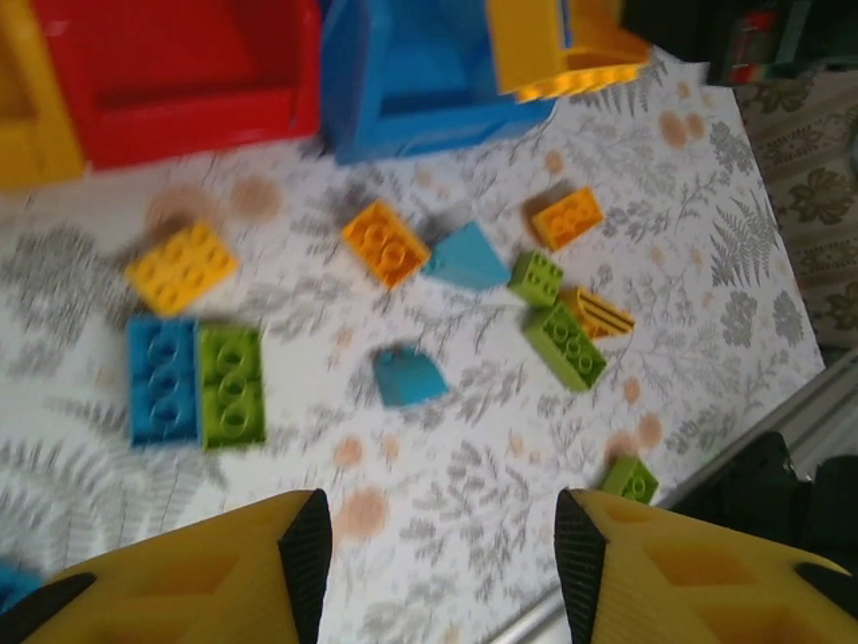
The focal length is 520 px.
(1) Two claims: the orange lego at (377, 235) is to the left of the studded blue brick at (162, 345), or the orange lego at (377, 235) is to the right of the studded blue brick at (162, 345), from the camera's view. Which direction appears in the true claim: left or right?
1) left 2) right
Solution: 2) right
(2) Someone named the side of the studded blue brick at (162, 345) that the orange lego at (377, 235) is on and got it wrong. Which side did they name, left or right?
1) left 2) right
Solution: 1) left
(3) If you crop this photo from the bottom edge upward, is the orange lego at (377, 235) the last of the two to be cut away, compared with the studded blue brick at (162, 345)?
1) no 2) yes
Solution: 2) yes
